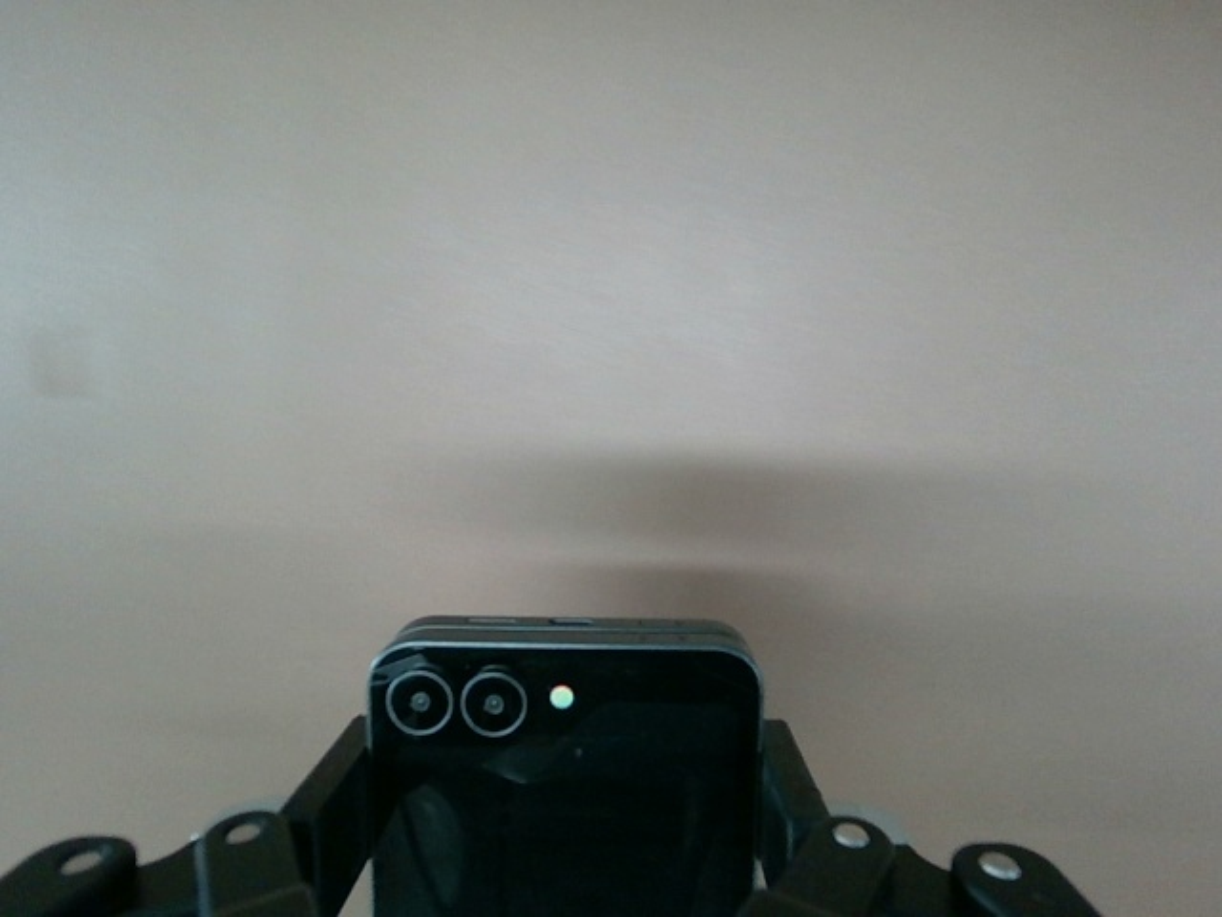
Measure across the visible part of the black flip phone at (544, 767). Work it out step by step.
Physical size ≈ 6.8 cm
Edge pixels: (375, 767), (758, 767)
Apparent size = 758 - 375 = 383 px
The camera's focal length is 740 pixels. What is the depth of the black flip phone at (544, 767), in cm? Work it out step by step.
Depth = focal length · physical size / apparent size = 740 · 6.8 / 383 = 13.1 cm
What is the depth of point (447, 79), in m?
0.277
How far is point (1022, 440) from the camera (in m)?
0.272
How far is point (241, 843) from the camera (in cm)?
10.6
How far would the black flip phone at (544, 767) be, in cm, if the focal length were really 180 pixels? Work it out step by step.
Depth = focal length · physical size / apparent size = 180 · 6.8 / 383 = 3.2 cm
